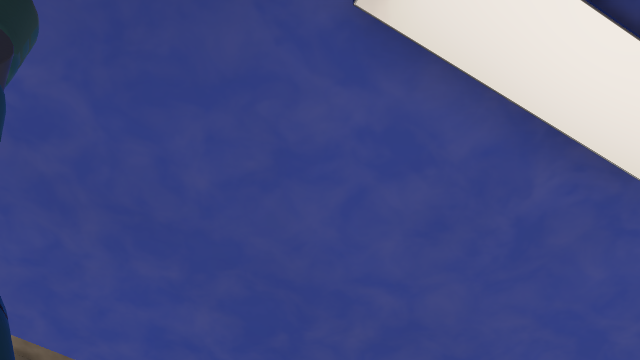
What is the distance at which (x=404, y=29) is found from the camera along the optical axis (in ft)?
1.17

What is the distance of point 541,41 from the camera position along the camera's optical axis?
0.36m

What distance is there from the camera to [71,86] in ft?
1.38

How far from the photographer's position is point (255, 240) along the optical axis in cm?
48.9

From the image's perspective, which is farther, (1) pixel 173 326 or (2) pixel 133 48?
(1) pixel 173 326

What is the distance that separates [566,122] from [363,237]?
7.21 inches

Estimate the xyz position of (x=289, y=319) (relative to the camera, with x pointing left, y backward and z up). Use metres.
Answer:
(0.029, -0.539, -0.132)

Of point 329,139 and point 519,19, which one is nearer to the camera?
point 519,19

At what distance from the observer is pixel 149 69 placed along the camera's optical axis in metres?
0.41

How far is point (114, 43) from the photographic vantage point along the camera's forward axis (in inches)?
15.70

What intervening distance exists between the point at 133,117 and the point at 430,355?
353mm

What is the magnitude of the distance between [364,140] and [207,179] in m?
0.13

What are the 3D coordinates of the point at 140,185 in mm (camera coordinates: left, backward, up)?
(146, -464, -4)

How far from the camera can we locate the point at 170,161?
0.45 metres

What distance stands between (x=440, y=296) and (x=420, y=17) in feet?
0.87

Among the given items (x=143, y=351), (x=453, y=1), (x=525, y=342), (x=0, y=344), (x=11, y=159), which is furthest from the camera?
(x=143, y=351)

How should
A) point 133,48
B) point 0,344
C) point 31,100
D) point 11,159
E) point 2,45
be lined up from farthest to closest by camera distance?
point 11,159
point 31,100
point 133,48
point 2,45
point 0,344

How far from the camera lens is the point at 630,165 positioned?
400 millimetres

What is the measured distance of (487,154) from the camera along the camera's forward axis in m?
0.43

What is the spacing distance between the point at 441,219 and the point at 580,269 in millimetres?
132

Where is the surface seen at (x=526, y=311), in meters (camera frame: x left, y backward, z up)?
(-0.187, -0.516, -0.119)

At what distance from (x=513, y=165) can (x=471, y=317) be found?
0.540ft
